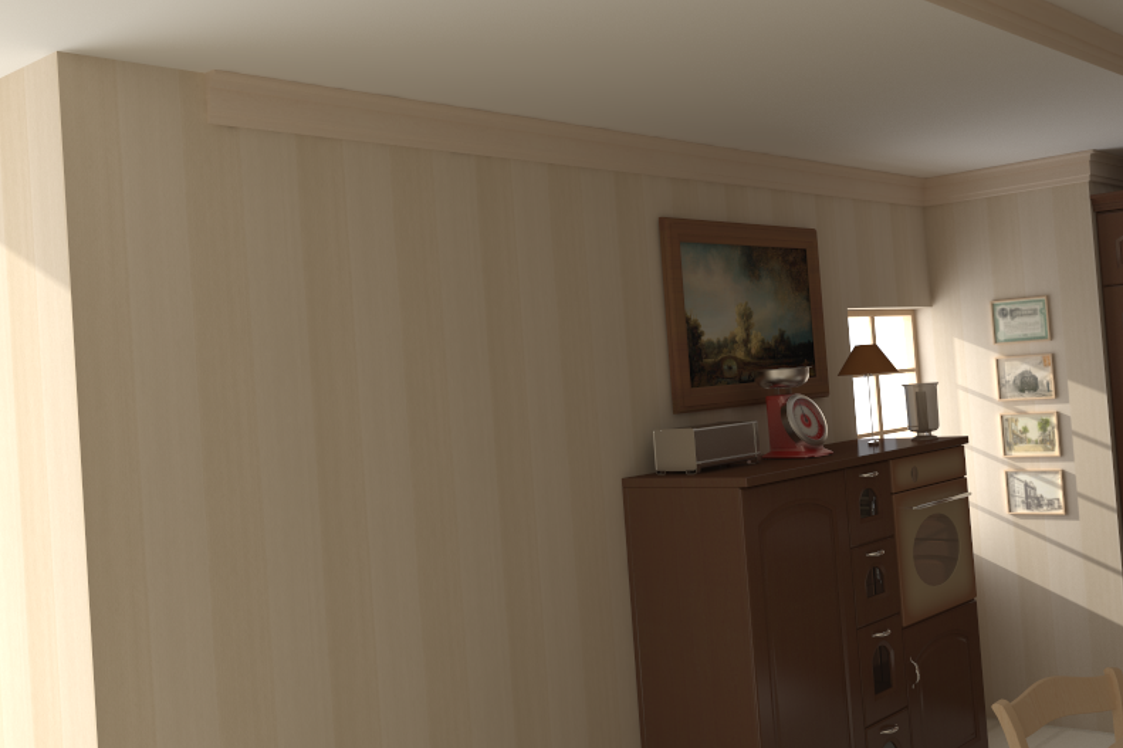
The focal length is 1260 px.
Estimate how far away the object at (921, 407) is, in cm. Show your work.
Edge pixels: (920, 382), (923, 438)
True size ≈ 22.1 cm
Size in pixels = √((923 - 920)² + (438 - 382)²) = 56 px
Distance from the camera = focal length × true size / size in pixels = 1260 × 22.1 / 56 = 497.2 cm
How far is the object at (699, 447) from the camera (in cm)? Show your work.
Edge pixels: (654, 453), (758, 444)
True size ≈ 35.2 cm
Size in pixels = √((758 - 654)² + (453 - 444)²) = 104 px
Distance from the camera = focal length × true size / size in pixels = 1260 × 35.2 / 104 = 426.5 cm
